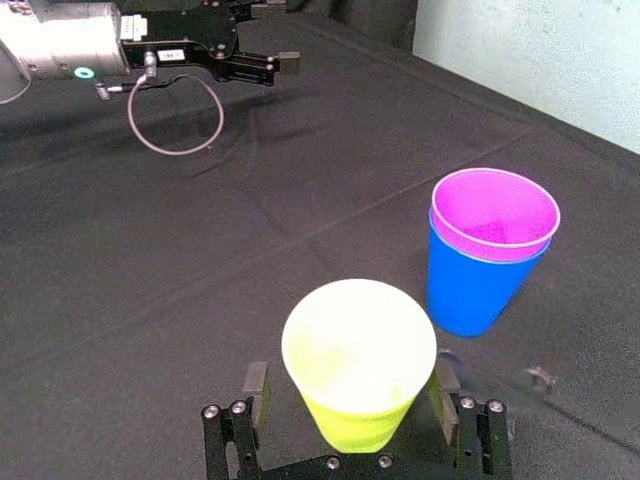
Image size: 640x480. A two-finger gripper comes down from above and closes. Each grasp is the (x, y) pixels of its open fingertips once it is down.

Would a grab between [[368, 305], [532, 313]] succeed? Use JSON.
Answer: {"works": false, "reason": "slips"}

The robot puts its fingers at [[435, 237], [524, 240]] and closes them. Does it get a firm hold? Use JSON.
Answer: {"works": false, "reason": "too_narrow"}

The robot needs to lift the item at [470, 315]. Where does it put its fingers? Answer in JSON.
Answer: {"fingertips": [[409, 222], [561, 266]]}

